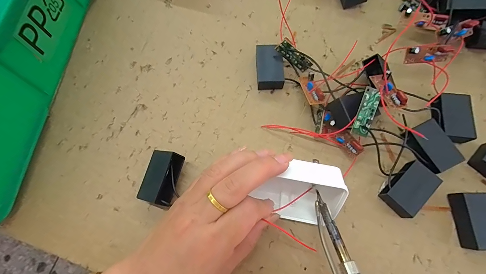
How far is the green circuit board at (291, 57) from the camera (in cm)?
25.8
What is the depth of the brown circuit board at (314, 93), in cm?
24.2
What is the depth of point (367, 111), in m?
0.214
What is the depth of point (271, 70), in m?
0.257
